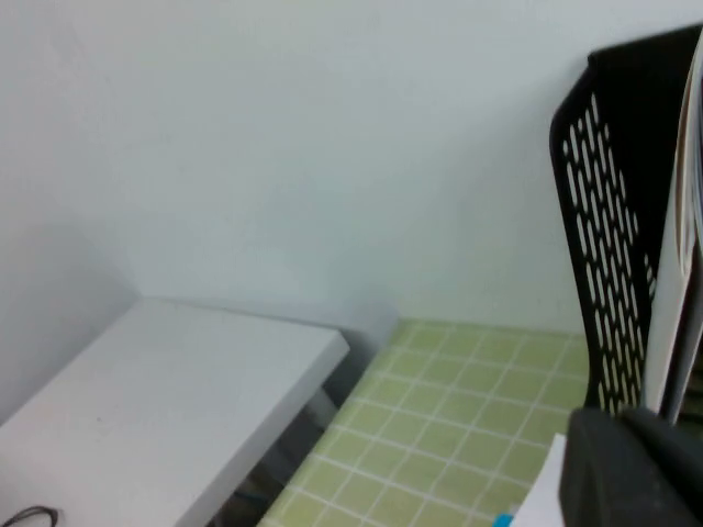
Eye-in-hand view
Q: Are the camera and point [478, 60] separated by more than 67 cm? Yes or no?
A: No.
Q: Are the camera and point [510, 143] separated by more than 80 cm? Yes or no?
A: No.
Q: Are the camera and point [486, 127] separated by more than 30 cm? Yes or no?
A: Yes.
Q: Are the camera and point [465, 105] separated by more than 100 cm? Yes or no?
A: No.
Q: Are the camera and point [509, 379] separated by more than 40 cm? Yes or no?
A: Yes.
